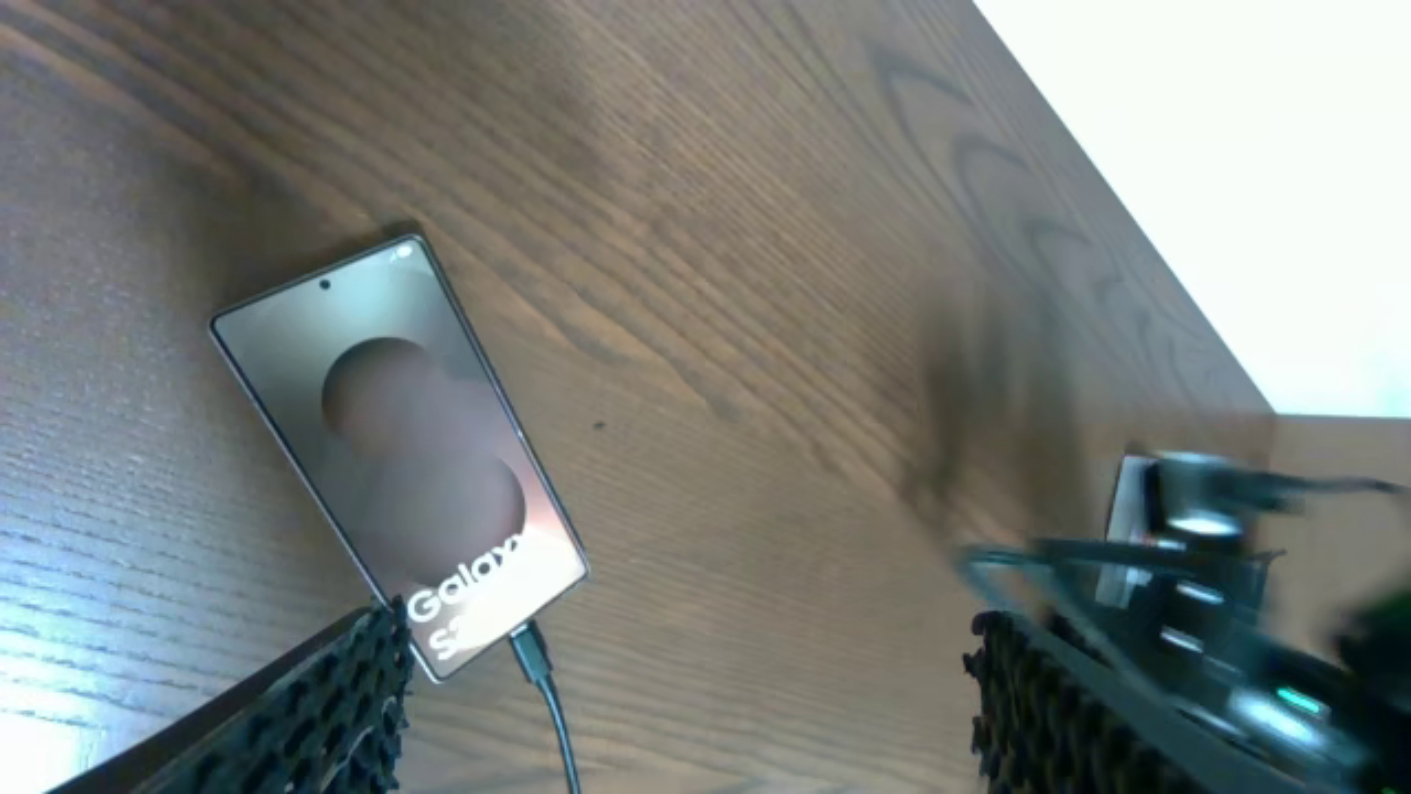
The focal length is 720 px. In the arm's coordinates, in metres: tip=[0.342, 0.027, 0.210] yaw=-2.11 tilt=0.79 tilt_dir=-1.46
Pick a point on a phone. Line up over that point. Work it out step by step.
Phone: at (356, 353)
Spot straight below the gripper: (342, 483)
Error right in the image ≈ 0.004 m
Error up in the image ≈ 0.046 m
Image right, in the arm's axes = (cos(yaw), sin(yaw)) = (cos(-2.11), sin(-2.11)) = (-0.513, -0.858)
Image up, in the arm's axes = (-sin(yaw), cos(yaw)) = (0.858, -0.513)
Move = error right × image right + error up × image up = 0.004 × (-0.513, -0.858) + 0.046 × (0.858, -0.513) = (0.037, -0.027) m
Target = tip + move = (0.342, 0.027) + (0.037, -0.027) = (0.379, 0.000) m
Length of the move = √(0.037² + (-0.027)²) = 0.046 m
Already lined up (within 0.02 m)? 0.046 ≥ 0.02, so no
